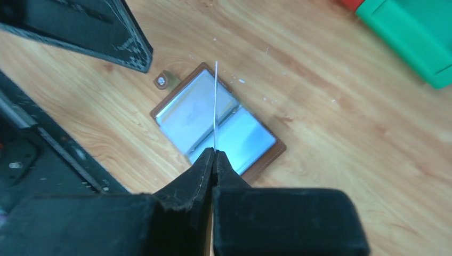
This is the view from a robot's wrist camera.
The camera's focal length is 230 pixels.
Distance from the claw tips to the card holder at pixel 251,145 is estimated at 127 mm.
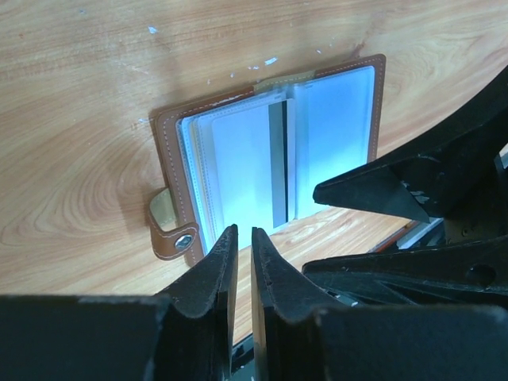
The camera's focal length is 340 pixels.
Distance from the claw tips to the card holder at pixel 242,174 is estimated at 57 mm.
